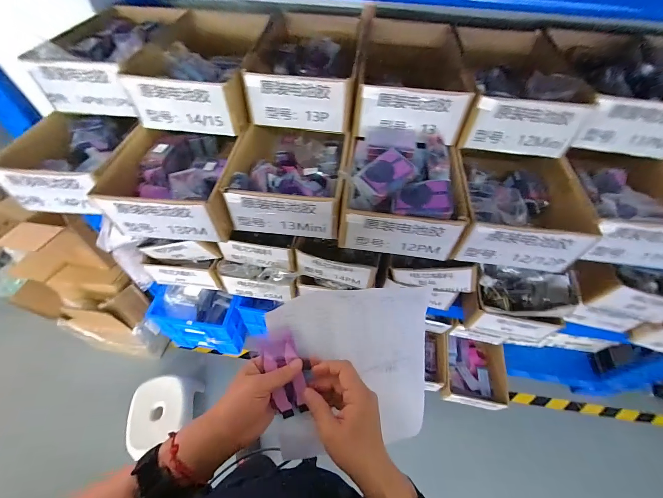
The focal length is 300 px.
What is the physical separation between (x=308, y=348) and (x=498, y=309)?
2.102 ft

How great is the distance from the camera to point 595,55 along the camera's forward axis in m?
0.716

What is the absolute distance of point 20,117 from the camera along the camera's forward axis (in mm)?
628

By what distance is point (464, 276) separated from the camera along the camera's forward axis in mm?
789

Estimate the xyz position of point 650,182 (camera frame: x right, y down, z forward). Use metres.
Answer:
(0.672, -0.140, 0.628)

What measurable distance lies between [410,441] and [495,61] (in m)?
1.573

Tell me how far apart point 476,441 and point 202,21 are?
222.7 centimetres

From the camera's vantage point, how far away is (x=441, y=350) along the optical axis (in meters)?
1.236

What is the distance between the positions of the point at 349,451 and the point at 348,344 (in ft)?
0.385

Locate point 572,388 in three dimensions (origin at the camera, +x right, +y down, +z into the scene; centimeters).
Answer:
(118.9, 68.5, 146.9)

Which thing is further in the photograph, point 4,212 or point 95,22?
point 4,212

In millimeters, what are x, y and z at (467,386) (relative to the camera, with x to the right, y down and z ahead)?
(549, 557, 1205)

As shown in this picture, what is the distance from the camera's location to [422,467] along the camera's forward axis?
1.495 meters

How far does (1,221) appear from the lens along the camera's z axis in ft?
5.230

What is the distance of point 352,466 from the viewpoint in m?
0.305

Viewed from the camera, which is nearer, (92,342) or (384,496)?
(384,496)

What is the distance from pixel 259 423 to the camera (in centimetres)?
33.4

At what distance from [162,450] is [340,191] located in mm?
437

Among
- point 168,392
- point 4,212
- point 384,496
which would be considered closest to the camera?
point 384,496

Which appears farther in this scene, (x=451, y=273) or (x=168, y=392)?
(x=168, y=392)

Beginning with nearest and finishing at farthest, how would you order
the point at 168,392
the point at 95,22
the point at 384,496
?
the point at 384,496 → the point at 95,22 → the point at 168,392

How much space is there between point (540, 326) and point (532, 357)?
0.932 metres

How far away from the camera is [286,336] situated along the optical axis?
36.7 cm
